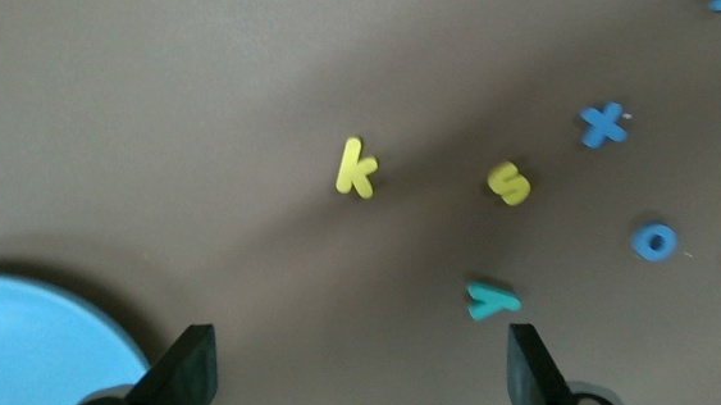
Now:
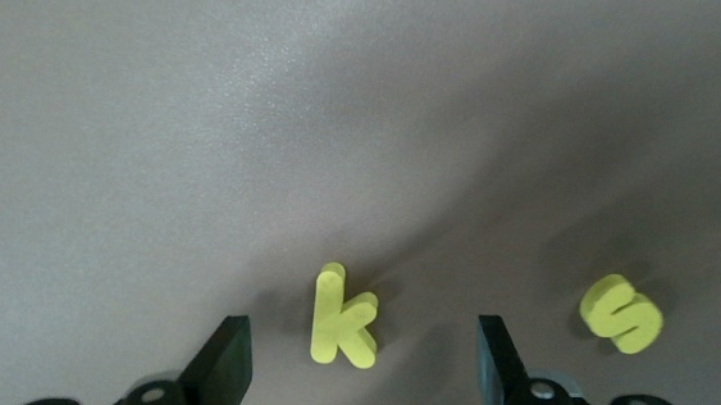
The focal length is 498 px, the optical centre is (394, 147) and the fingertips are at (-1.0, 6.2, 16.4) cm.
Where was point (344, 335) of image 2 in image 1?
[357, 177]
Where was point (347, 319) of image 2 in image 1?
[360, 167]
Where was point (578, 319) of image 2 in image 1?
[485, 185]
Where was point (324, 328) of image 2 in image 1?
[346, 171]
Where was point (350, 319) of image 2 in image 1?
[361, 168]
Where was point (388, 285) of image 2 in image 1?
[385, 154]
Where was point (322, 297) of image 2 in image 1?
[347, 153]
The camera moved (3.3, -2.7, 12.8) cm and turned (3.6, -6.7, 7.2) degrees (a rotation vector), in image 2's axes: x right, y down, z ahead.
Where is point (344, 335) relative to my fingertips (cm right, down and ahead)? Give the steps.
Match in image 1: (357, 177)
Lens distortion: small
With the camera's turn undone = (357, 177) rotated by (-3.6, 6.7, -7.2) degrees = (421, 209)
Parallax in y = 209 - 335 = -126 px
Pixels from centre = 209 - 147 = 62 px
Depth = (focal length * move down - pixels from centre * move ahead) / parallax = (498 * (-2.7) - 62 * 12.8) / (-126) = (-1344.6 - 793.6) / (-126) = -2138.2 / (-126) = 17.0 cm
Right of the camera = (x - centre x) * depth / focal length = (344 - 394) * 17.0 / 498 = -1.7 cm
Down from the camera = (y - centre y) * depth / focal length = (335 - 147) * 17.0 / 498 = 6.4 cm
Offset = (right, down, depth) - fingertips = (-1.7, 6.4, 17.0) - (-1.0, 6.2, 16.4) = (-0.7, 0.2, 0.6) cm
Is that point where the fingertips would close? yes
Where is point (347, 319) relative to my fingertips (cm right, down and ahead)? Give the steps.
Match in image 1: (360, 167)
Lens distortion: small
With the camera's turn undone = (360, 167) rotated by (-3.6, 6.7, -7.2) degrees = (423, 199)
Parallax in y = 199 - 319 = -120 px
Pixels from centre = 199 - 147 = 52 px
Depth = (focal length * move down - pixels from centre * move ahead) / parallax = (498 * (-2.7) - 52 * 12.8) / (-120) = (-1344.6 - 665.6) / (-120) = -2010.2 / (-120) = 16.8 cm
Right of the camera = (x - centre x) * depth / focal length = (347 - 394) * 16.8 / 498 = -1.6 cm
Down from the camera = (y - centre y) * depth / focal length = (319 - 147) * 16.8 / 498 = 5.8 cm
Offset = (right, down, depth) - fingertips = (-1.6, 5.8, 16.8) - (-1.0, 6.2, 16.4) = (-0.6, -0.4, 0.4) cm
Is that point where the fingertips would close? yes
